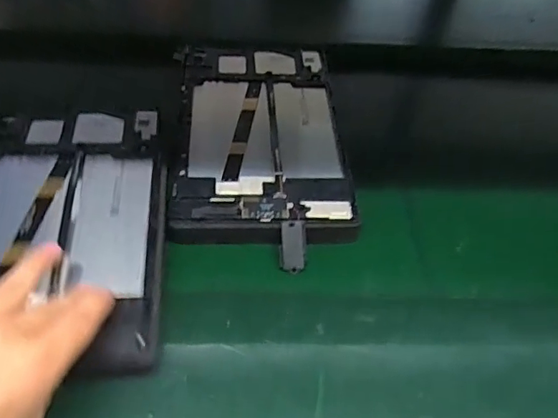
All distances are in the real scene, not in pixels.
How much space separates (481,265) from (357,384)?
152mm

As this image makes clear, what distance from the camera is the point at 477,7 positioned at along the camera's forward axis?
36.65 inches

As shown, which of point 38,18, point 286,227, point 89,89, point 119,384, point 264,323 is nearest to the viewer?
point 119,384

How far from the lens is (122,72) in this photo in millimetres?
1160

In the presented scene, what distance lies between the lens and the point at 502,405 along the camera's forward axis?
343 mm

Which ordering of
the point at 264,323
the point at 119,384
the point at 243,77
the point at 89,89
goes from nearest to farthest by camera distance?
the point at 119,384 → the point at 264,323 → the point at 243,77 → the point at 89,89

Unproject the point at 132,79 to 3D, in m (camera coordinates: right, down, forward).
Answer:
(-0.336, -0.297, 1.178)

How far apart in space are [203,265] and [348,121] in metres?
0.824

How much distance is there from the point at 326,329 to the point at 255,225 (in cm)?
9.5

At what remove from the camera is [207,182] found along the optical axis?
0.425 meters

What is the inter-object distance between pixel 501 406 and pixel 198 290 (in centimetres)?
21.7

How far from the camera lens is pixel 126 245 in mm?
365

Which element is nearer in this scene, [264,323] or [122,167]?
[264,323]

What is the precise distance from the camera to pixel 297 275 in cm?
39.9

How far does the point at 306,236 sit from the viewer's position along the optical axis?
40.5cm

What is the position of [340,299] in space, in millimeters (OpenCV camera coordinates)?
(45, 67, 384)

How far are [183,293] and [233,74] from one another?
255 mm

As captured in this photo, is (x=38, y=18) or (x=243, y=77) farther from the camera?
(x=38, y=18)

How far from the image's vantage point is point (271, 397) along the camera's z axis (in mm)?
331

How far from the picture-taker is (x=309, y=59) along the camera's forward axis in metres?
0.550

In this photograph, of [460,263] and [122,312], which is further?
[460,263]

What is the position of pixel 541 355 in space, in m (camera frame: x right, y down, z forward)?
(0.182, 0.102, 0.367)

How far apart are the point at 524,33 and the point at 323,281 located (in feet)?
2.352
